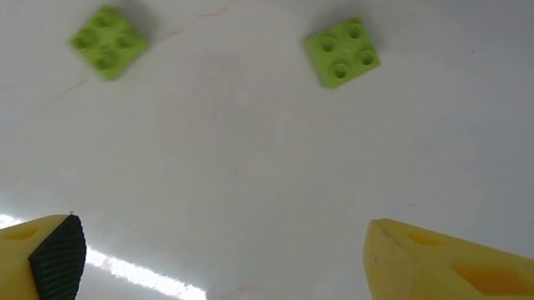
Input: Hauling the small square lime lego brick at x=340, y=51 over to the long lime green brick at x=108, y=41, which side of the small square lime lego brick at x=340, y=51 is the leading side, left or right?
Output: Left.
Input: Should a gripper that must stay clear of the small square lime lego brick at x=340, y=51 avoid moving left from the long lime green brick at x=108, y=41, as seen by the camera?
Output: No.
